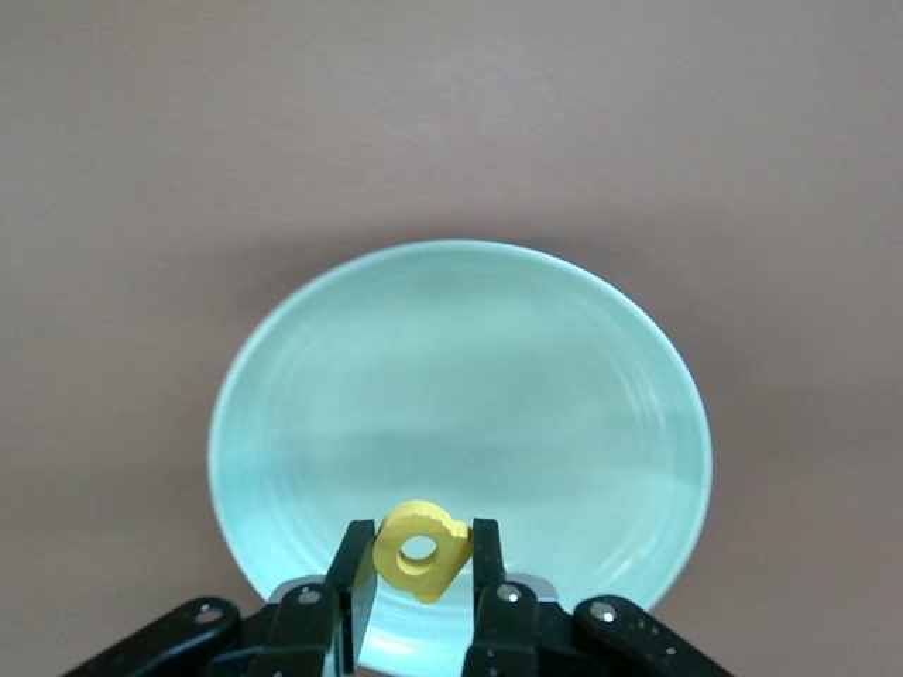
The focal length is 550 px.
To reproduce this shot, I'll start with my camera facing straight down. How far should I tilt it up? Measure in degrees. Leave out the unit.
16
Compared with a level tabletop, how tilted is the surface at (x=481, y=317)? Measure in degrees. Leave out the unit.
12
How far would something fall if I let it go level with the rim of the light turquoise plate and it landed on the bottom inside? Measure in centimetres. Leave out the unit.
2
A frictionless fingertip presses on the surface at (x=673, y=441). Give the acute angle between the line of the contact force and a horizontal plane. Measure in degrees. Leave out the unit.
54
